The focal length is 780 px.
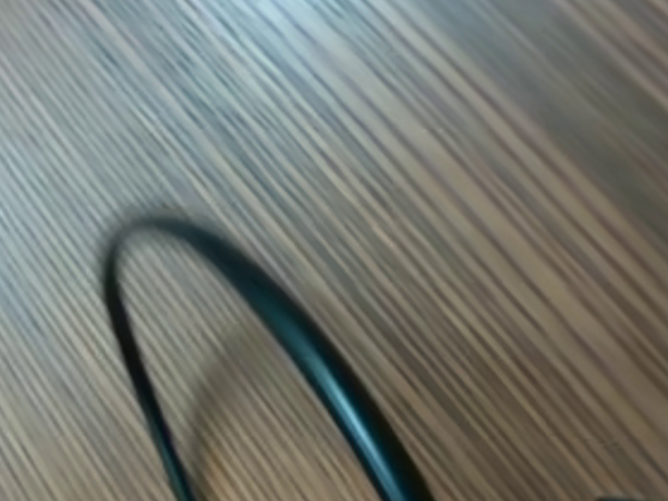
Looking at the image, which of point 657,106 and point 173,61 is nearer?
point 657,106

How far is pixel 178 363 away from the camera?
14.5 cm

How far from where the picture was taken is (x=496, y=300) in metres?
0.13

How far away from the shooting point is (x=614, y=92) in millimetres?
122

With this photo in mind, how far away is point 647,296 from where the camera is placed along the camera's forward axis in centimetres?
12.1

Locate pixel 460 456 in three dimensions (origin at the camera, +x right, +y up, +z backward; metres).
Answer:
(0.020, -0.033, -0.129)

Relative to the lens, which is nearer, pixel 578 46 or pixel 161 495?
pixel 578 46

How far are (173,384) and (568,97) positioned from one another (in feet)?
0.28

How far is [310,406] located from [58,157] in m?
0.07

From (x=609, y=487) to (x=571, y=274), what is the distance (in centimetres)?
3.2

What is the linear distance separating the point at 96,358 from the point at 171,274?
2.4 cm

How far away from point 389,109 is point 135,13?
5.5cm

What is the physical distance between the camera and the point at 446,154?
130 millimetres

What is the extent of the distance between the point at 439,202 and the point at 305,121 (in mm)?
28

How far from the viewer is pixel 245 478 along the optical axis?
5.54 inches

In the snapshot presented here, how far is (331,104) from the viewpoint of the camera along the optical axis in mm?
136

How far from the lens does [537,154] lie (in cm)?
12.5

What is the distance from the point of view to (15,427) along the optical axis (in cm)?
15.7

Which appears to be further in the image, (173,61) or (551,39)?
(173,61)

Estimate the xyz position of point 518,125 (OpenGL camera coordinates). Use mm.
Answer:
(28, 19, -126)

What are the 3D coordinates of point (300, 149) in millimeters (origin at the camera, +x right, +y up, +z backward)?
(-6, 18, -137)
